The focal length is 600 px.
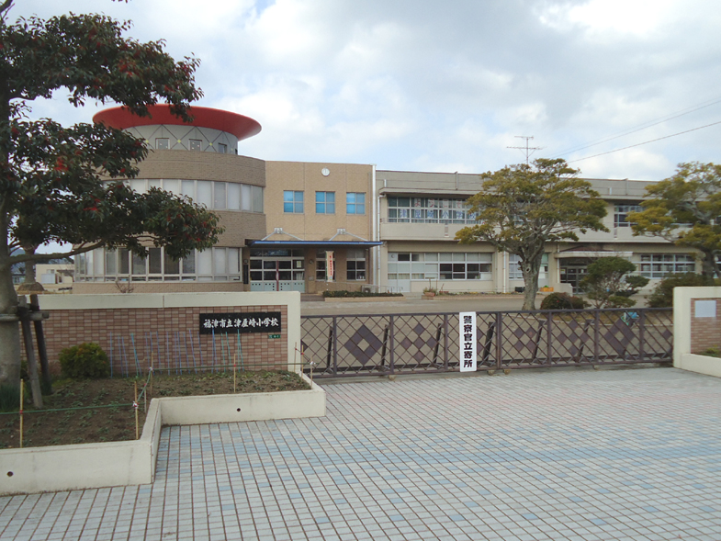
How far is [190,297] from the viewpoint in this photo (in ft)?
31.0

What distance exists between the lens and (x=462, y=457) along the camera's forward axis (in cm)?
617

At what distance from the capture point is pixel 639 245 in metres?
40.8

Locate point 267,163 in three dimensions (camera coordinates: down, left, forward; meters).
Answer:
(-5.83, 5.10, 33.15)

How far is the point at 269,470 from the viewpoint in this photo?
5760mm

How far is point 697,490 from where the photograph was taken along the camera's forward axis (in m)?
5.30

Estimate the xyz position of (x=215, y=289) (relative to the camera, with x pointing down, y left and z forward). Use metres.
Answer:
(0.85, 6.37, 26.28)

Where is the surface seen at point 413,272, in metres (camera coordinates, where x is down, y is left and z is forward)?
(0.13, -3.27, 36.96)

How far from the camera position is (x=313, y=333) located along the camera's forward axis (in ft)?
47.8

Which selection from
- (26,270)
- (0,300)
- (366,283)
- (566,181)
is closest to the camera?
(0,300)

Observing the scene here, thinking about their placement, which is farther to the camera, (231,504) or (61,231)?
(61,231)

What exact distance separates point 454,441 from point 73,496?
3.91 m

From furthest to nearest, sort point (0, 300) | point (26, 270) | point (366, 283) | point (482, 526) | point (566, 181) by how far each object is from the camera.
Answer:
1. point (366, 283)
2. point (566, 181)
3. point (26, 270)
4. point (0, 300)
5. point (482, 526)

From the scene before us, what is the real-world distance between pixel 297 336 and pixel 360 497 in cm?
482

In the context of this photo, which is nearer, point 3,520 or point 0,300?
point 3,520

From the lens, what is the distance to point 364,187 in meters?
35.1

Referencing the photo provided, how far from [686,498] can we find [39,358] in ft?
23.2

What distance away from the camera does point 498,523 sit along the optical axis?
4.60m

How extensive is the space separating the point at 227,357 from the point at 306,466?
3.88m

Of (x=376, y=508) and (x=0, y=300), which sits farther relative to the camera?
(x=0, y=300)

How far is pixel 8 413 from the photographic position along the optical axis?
223 inches

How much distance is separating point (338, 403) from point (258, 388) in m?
1.22

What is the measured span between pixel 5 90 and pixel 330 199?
2790 centimetres
